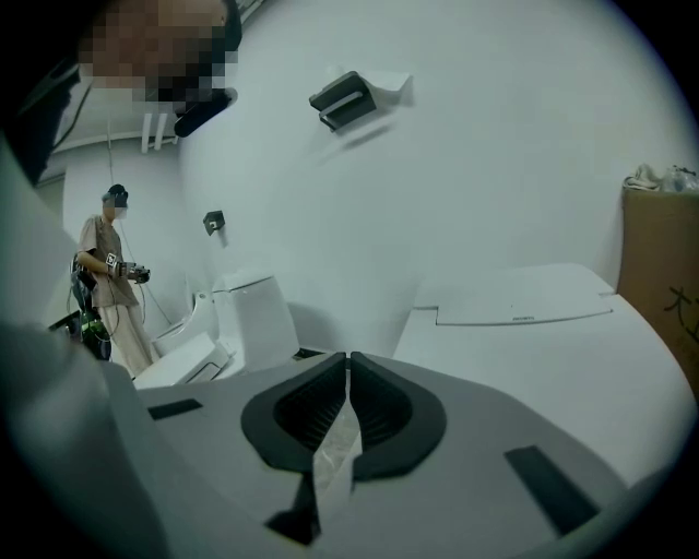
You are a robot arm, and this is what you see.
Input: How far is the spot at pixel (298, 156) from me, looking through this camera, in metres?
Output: 0.520
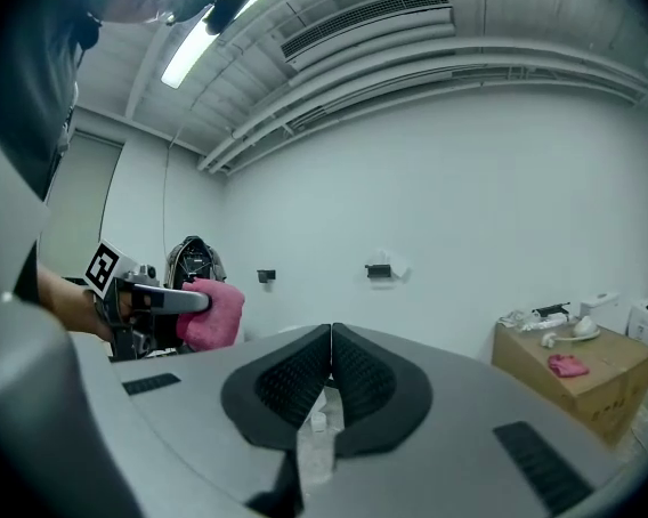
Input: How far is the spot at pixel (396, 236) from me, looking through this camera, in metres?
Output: 1.111
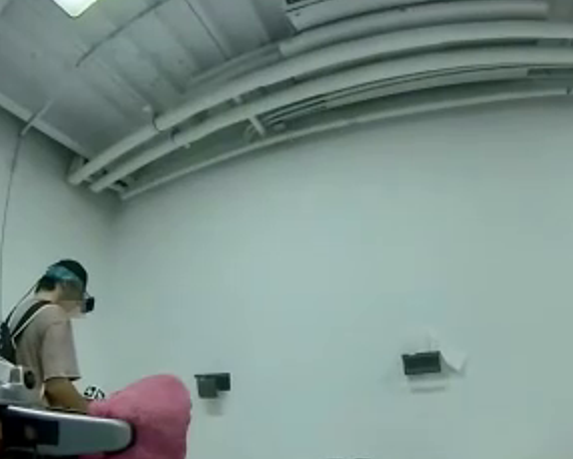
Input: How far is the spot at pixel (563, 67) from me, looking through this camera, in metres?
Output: 1.225
